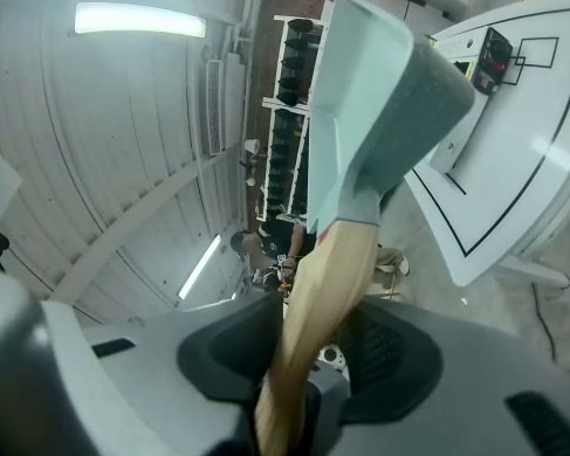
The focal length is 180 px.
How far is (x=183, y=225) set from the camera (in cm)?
236.4

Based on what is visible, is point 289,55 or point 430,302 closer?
point 430,302

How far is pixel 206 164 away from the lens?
2210 millimetres

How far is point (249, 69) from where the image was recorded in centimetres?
180.6

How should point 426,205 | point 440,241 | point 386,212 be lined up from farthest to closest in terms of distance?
point 386,212 → point 426,205 → point 440,241

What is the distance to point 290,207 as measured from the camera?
8.453 ft

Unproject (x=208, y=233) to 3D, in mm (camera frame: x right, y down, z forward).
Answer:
(-1356, 108, 3107)

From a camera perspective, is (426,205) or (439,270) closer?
(426,205)

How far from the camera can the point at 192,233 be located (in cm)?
262.9

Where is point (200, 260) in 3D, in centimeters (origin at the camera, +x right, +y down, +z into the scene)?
(-119.0, 46.4, 244.0)

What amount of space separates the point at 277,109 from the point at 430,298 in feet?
7.415

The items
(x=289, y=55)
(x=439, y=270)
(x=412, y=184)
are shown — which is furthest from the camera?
(x=289, y=55)

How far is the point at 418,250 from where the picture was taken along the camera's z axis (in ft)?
4.215

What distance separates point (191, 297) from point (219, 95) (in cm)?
315.1

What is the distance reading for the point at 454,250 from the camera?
0.806ft

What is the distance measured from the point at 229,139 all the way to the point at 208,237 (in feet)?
5.767

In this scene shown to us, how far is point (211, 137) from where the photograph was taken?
1977 millimetres

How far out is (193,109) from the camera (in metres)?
1.623

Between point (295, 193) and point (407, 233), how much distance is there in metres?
1.491

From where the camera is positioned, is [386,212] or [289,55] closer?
[289,55]

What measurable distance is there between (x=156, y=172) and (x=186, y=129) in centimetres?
61.9

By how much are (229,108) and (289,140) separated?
0.908 metres

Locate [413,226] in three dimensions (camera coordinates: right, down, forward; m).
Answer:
(1.221, 0.008, 1.424)
